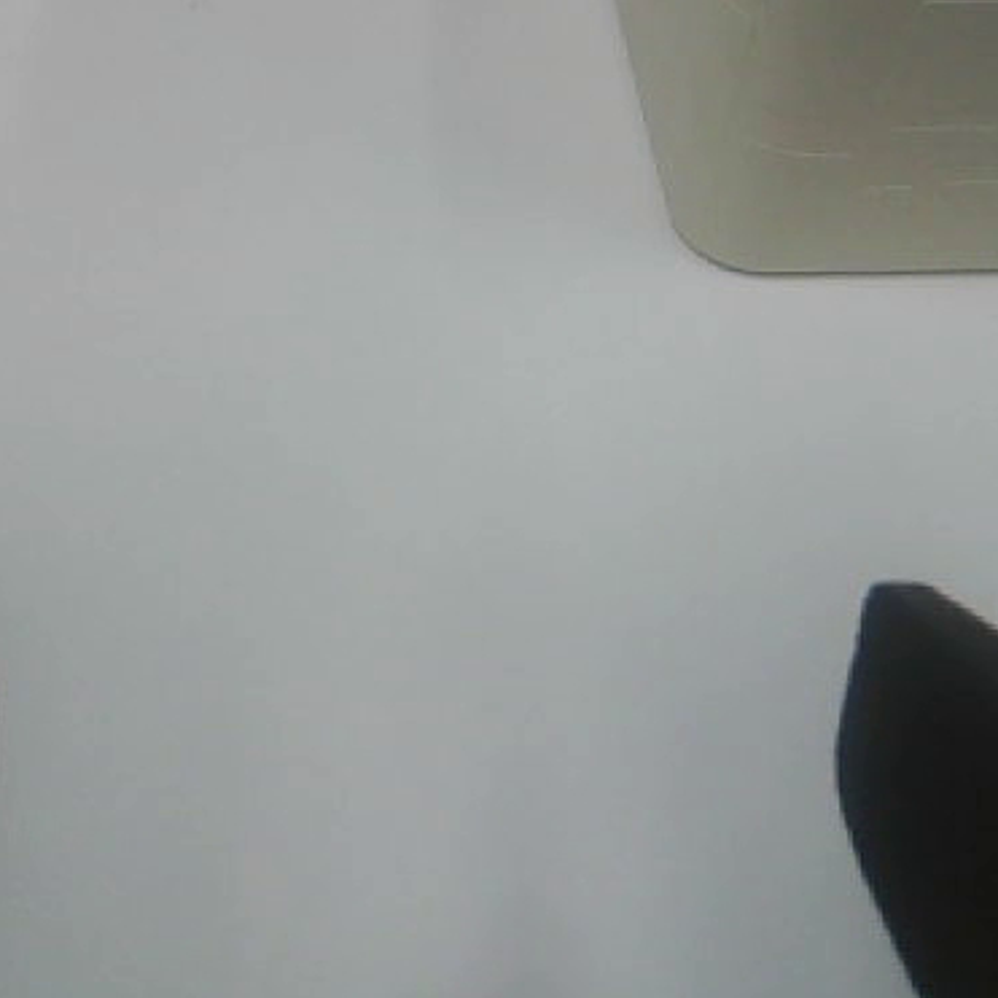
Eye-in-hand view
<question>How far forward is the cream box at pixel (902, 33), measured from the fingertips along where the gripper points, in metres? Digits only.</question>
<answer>0.297</answer>
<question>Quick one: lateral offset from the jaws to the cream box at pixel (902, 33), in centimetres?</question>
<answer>right: 14.8</answer>
